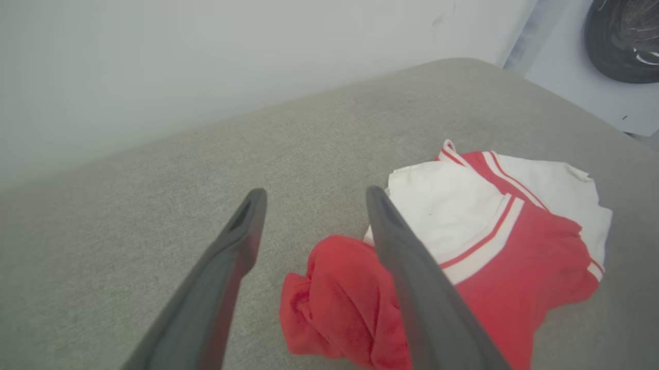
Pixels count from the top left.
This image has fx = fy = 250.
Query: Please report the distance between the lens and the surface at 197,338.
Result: approx. 0.053 m
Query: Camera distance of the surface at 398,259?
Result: approx. 0.074 m
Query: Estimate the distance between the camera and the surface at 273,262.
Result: approx. 0.219 m
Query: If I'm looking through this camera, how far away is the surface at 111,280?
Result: approx. 0.206 m
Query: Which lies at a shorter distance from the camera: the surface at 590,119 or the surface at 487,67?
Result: the surface at 590,119
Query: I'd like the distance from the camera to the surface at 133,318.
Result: approx. 0.187 m
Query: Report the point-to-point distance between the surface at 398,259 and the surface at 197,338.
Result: approx. 0.054 m
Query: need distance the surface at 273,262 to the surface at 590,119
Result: approx. 0.544 m
